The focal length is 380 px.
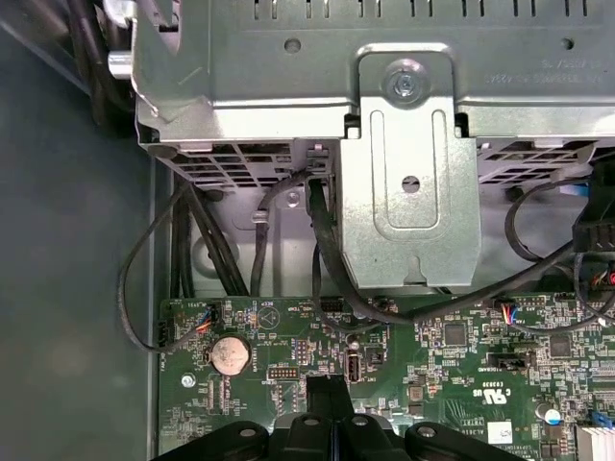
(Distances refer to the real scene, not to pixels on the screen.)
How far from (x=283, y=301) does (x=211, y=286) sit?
48 millimetres

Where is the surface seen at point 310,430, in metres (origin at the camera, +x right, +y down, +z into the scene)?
(0.001, 0.052, 0.101)

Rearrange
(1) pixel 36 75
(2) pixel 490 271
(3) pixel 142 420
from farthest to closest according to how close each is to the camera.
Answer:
(2) pixel 490 271 → (3) pixel 142 420 → (1) pixel 36 75

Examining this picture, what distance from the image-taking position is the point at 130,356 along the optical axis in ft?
0.596

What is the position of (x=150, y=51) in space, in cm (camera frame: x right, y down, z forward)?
(-3.4, -4.0, 8.2)

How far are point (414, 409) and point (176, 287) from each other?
14.9 cm

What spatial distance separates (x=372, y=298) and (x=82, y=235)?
0.143m

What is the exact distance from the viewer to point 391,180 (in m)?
0.133

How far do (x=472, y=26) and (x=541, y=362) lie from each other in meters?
0.177

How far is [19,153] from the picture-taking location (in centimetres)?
11.6

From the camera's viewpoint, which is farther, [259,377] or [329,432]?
[259,377]

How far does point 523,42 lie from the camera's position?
0.448ft

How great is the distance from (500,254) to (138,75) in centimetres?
21.5

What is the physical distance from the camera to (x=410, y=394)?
205 mm

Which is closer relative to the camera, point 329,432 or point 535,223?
point 329,432

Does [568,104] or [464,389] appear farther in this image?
[464,389]

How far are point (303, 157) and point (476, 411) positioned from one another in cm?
16.5

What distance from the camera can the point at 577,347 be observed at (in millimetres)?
208

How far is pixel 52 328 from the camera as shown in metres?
0.128

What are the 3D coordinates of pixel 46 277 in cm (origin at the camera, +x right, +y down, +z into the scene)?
(-8.6, 1.4, 12.6)

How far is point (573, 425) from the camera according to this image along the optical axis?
20.5 centimetres

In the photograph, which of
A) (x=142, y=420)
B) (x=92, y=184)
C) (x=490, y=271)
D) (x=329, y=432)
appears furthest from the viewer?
(x=490, y=271)

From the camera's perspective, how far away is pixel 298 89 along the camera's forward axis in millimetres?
136
